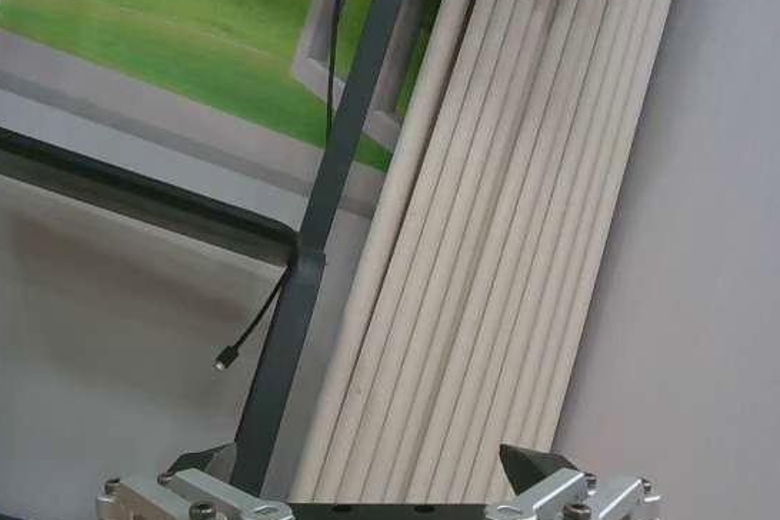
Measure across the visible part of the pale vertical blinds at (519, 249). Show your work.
Real size ≈ 35.6 cm
Edges: (379, 207), (597, 273)
Apparent size = √((597 − 379)² + (273 − 207)²) = 228 px
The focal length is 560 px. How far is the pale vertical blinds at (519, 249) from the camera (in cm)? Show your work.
Depth = focal length × real size ÷ apparent size = 560 × 35.6 ÷ 228 = 87.4 cm
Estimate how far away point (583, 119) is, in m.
0.84
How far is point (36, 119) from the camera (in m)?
0.83
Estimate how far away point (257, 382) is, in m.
0.63
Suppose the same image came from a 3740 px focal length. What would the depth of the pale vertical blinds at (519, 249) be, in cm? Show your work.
Depth = focal length × real size ÷ apparent size = 3740 × 35.6 ÷ 228 = 584.0 cm
